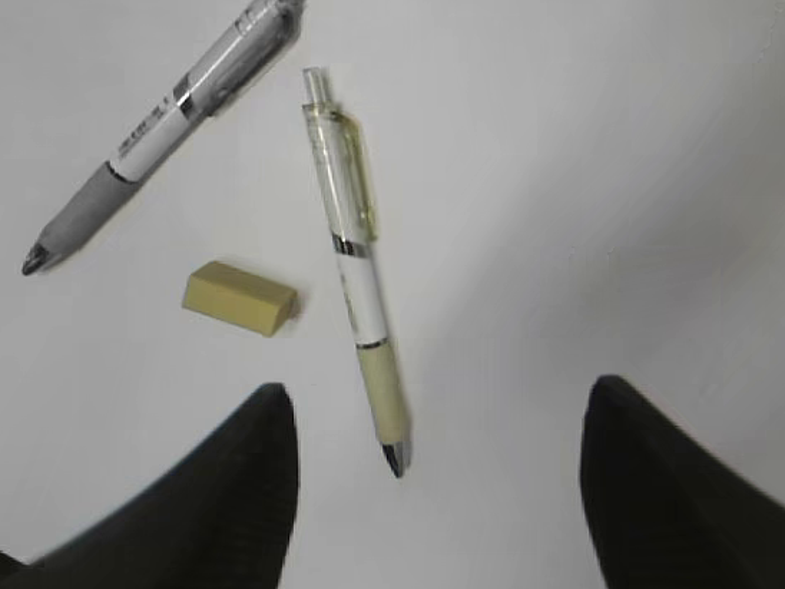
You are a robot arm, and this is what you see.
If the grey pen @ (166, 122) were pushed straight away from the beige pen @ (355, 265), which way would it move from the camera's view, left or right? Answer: left
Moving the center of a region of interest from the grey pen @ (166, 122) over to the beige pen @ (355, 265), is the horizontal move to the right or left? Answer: right
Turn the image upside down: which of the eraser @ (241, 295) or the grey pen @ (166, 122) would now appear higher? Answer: the eraser
